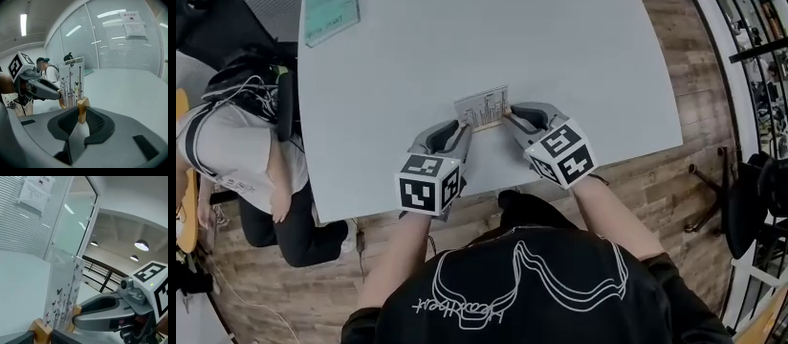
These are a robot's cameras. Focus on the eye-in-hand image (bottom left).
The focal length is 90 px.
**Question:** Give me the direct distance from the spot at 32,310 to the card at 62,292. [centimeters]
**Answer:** 14 centimeters.

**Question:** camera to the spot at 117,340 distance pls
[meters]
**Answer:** 0.22 meters.

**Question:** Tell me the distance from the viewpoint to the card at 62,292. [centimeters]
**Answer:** 11 centimeters.

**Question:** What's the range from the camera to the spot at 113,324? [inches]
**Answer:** 5 inches.

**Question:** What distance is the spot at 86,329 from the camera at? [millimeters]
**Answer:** 133 millimeters.

